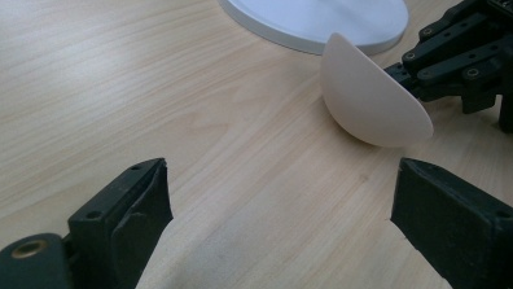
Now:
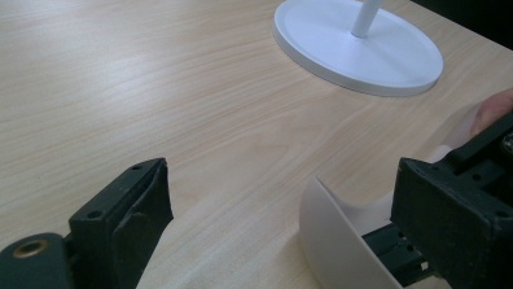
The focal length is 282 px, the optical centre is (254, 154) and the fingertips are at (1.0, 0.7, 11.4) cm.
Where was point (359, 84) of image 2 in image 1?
[315, 46]
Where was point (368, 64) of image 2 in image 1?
[323, 20]
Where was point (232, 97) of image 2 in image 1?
[163, 72]
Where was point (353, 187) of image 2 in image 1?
[305, 165]
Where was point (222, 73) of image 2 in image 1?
[152, 43]
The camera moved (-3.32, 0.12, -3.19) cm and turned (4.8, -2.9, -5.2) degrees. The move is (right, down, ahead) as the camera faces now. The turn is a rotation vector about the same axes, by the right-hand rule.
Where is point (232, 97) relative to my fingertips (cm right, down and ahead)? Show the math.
In image 1: (163, 72)
Lens distortion: small
Corrected for the turn = (163, 72) rotated by (-4.8, 2.9, 5.2) degrees = (187, 91)
Shift in x = 187 - 232 = -45 px
Pixels from centre = 187 - 254 = -67 px
Depth = (focal length * move right - pixels from centre * move ahead) / shift = (282 * (-3.32) - (-67) * (-3.19)) / (-45) = (-936.24 - 213.73) / (-45) = -1149.97 / (-45) = 25.6 cm
Right of the camera = (x - centre x) * depth / focal length = (232 - 254) * 25.6 / 282 = -2.0 cm
Down from the camera = (y - centre y) * depth / focal length = (97 - 154) * 25.6 / 282 = -5.2 cm
From the fingertips = (right, down, depth) - fingertips = (-2.0, -5.2, 25.6) - (1.0, 0.7, 11.4) = (-3.0, -5.9, 14.2) cm
Between the fingers? no
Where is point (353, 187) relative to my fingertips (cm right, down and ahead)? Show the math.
In image 1: (305, 165)
Lens distortion: small
Corrected for the turn = (305, 165) rotated by (-4.8, 2.9, 5.2) degrees = (318, 194)
Shift in x = 318 - 353 = -35 px
Pixels from centre = 318 - 254 = 64 px
Depth = (focal length * move right - pixels from centre * move ahead) / shift = (282 * (-3.32) - 64 * (-3.19)) / (-35) = (-936.24 - (-204.16)) / (-35) = -732.08 / (-35) = 20.9 cm
Right of the camera = (x - centre x) * depth / focal length = (353 - 254) * 20.9 / 282 = 7.3 cm
Down from the camera = (y - centre y) * depth / focal length = (187 - 154) * 20.9 / 282 = 2.4 cm
From the fingertips = (right, down, depth) - fingertips = (7.3, 2.4, 20.9) - (1.0, 0.7, 11.4) = (6.3, 1.7, 9.5) cm
Between the fingers? no
